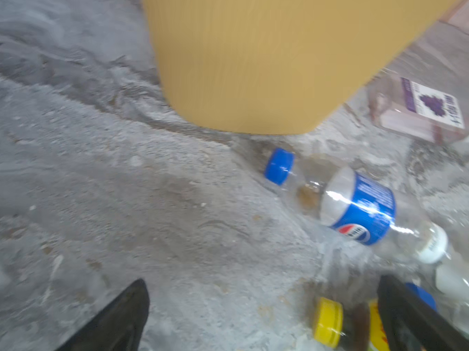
If the photo is revealed on screen with a downward wipe, which of the yellow cap @ (x=328, y=319) or the blue-label bottle @ (x=357, y=208) shows up first? Answer: The blue-label bottle.
Suppose the image is rotated 180 degrees. Which of the yellow cap @ (x=328, y=319) or the blue-label bottle @ (x=357, y=208) would end up nearer the top edge? Answer: The yellow cap.
